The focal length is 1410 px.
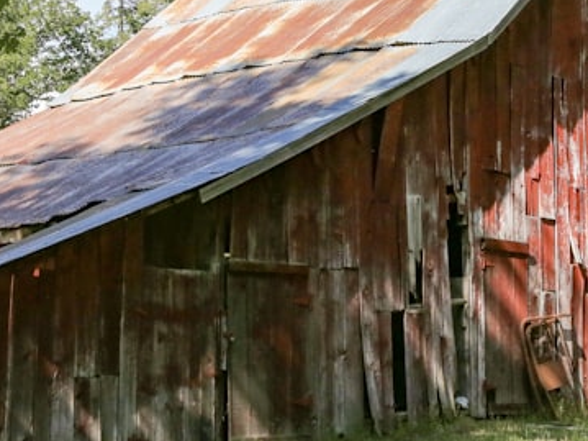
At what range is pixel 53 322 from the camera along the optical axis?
1318 centimetres

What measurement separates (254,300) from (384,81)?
2.74 meters

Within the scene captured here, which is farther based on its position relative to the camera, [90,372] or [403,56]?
[403,56]

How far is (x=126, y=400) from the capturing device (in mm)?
13582

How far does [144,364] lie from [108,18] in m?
34.8

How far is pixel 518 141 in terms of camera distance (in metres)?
17.4

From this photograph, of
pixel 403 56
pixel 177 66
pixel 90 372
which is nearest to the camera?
pixel 90 372

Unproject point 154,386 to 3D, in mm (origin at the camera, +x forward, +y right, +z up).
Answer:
(13772, -1326, -1575)

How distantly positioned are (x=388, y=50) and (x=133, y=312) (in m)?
4.80

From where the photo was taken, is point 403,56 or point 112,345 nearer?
point 112,345

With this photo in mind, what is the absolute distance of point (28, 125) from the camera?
67.1 ft

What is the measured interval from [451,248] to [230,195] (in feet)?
11.3

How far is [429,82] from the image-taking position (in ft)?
52.8

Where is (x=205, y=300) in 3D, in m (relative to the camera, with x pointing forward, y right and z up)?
(14.16, -0.87, -0.79)

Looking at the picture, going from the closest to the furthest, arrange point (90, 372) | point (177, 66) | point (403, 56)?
point (90, 372) → point (403, 56) → point (177, 66)

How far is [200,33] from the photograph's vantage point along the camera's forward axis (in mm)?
20937

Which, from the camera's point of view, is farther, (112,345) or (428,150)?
(428,150)

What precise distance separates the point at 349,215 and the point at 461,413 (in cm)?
275

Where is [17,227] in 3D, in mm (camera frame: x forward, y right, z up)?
(13796, -2661, -53)

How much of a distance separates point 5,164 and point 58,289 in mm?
4867

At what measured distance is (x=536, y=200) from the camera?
17676mm

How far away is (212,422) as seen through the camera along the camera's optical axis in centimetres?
1409

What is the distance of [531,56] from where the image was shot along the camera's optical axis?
57.9ft
